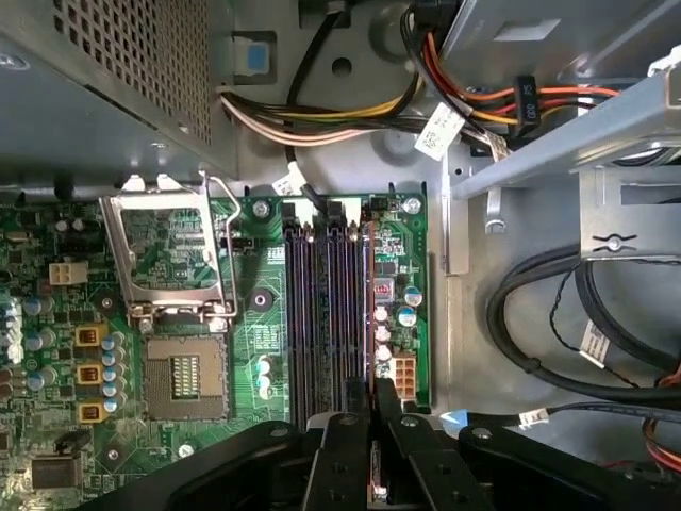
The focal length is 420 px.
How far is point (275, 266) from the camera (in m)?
0.201
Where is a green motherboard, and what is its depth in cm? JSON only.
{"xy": [108, 401], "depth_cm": 19.5}
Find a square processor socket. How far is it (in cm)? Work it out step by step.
Position in the image: (185, 367)
Endpoints: (145, 378), (227, 378)
Size in the image = 227 - 145 = 82 px
Physical size: about 3.9 cm
Depth = focal length * physical size / size in the image = 420 * 3.9 / 82 = 20.0 cm
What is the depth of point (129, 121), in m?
0.109
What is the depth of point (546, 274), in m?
0.202
